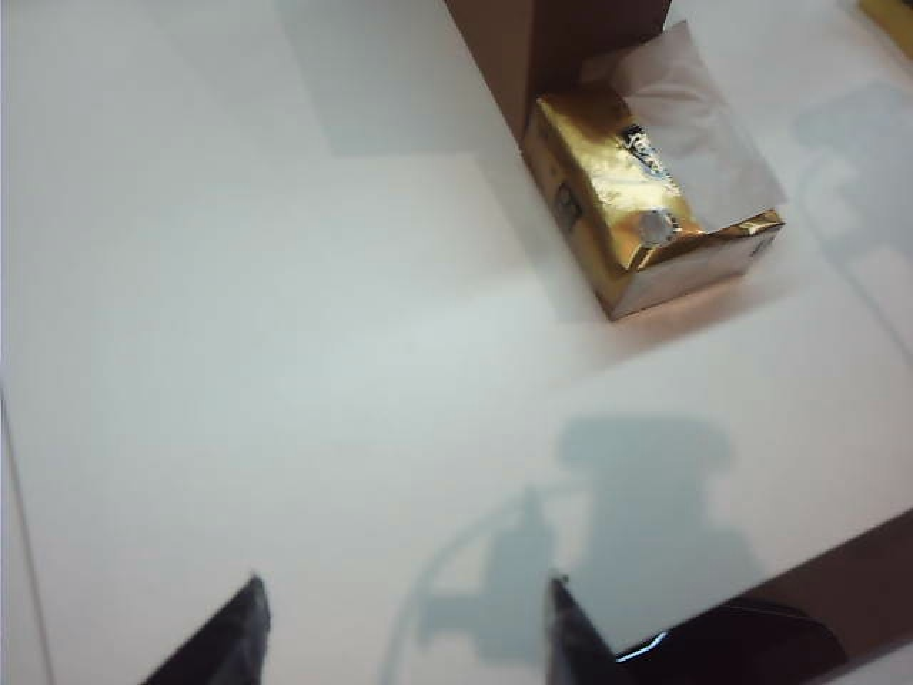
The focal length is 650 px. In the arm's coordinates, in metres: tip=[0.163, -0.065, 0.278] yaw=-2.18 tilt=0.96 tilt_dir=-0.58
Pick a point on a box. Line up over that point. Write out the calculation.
Box: pixel (549, 43)
Going straight down, the gripper lands at: (463, 646)
Error right in the picture ≈ 0.043 m
Error up in the picture ≈ 0.311 m
Picture right, in the arm's axes = (cos(yaw), sin(yaw)) = (cos(-2.18), sin(-2.18)) = (-0.572, -0.820)
Picture up, in the arm's axes = (-sin(yaw), cos(yaw)) = (0.820, -0.572)
Move = error right * picture right + error up * picture up = 0.043 * (-0.572, -0.820) + 0.311 * (0.820, -0.572) = (0.230, -0.213) m
Target = tip + move = (0.163, -0.065) + (0.230, -0.213) = (0.393, -0.278) m
Distance to move = sqrt(0.230^2 + (-0.213)^2) = 0.313 m
Lined up already (within 0.02 m)? 0.313 >= 0.02, so no
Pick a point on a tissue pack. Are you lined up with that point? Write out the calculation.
Tissue pack: pixel (642, 200)
Going straight down, the gripper lands at: (463, 646)
Error right in the picture ≈ 0.096 m
Error up in the picture ≈ 0.228 m
Picture right, in the arm's axes = (cos(yaw), sin(yaw)) = (cos(-2.18), sin(-2.18)) = (-0.572, -0.820)
Picture up, in the arm's axes = (-sin(yaw), cos(yaw)) = (0.820, -0.572)
Move = error right * picture right + error up * picture up = 0.096 * (-0.572, -0.820) + 0.228 * (0.820, -0.572) = (0.132, -0.209) m
Target = tip + move = (0.163, -0.065) + (0.132, -0.209) = (0.295, -0.274) m
Distance to move = sqrt(0.132^2 + (-0.209)^2) = 0.247 m
Lined up (within 0.02 m)? 0.247 >= 0.02, so no
